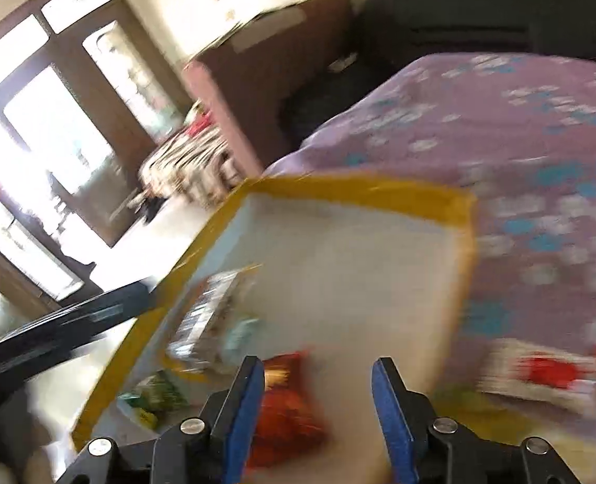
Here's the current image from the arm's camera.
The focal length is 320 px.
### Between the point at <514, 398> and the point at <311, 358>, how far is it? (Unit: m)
They're about 0.129 m apart.

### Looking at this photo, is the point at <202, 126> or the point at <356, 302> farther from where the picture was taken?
The point at <202, 126>, by depth.

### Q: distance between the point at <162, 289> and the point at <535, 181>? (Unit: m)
That's roughly 0.339 m.

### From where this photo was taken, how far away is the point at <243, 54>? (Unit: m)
The point at <243, 54> sits about 1.126 m away.

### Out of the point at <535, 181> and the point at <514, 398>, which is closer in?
The point at <514, 398> is closer.

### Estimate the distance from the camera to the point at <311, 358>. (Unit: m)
Depth: 0.199 m.

